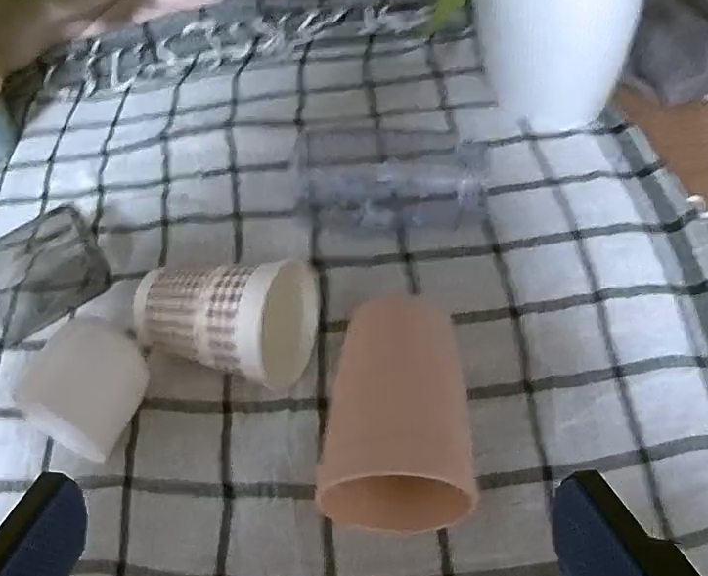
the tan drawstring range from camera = not in view
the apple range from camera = not in the image
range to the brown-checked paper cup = 12.0in
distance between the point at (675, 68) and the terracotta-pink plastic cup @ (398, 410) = 16.7in
